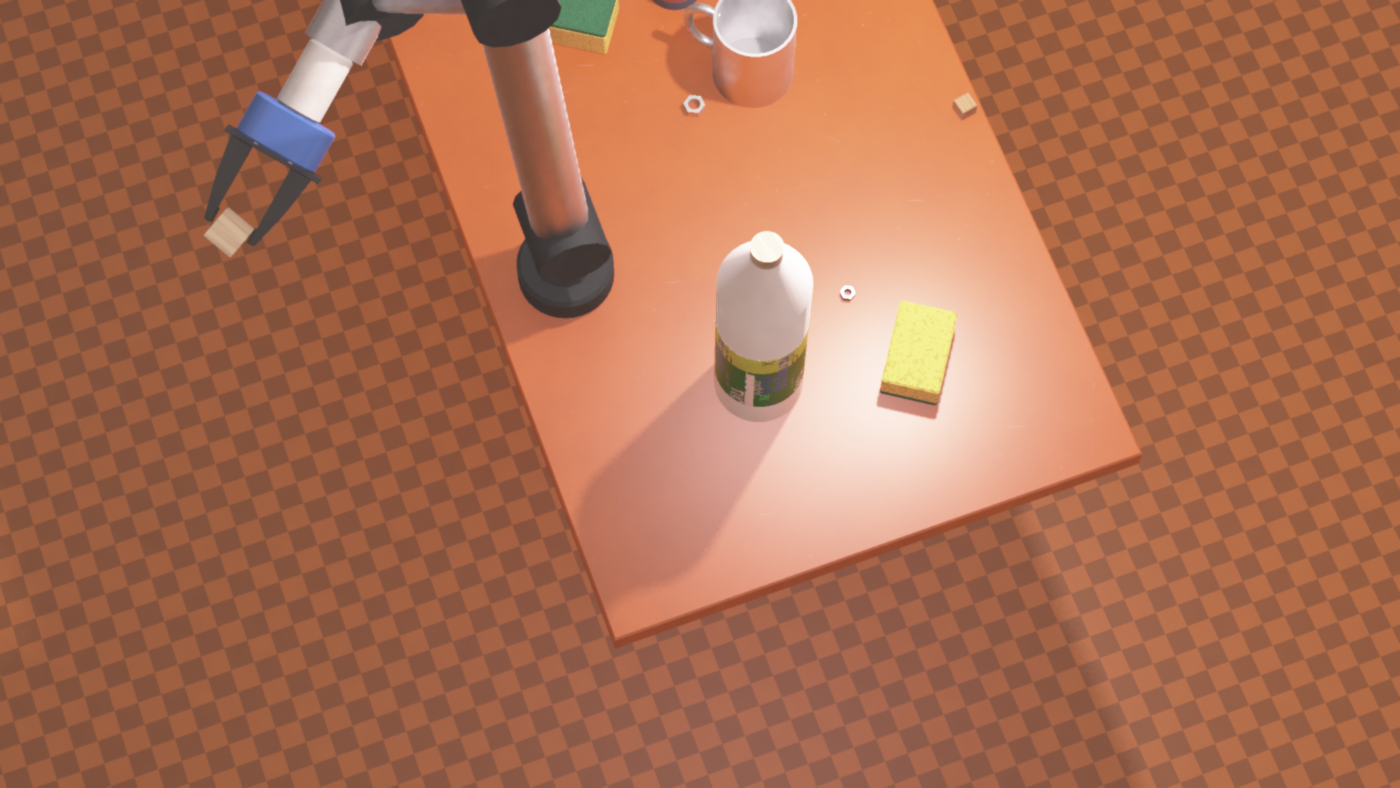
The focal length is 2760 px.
please estimate depth for the block at column 229, row 232
Give it in meters. Answer: 2.42 m.
How far off is the surface at column 533, row 255 from whoever took this picture? Give it in meters. Answer: 2.65 m.
How far back from the lens is the mug at column 749, row 48? Give it in meters. Answer: 2.86 m.
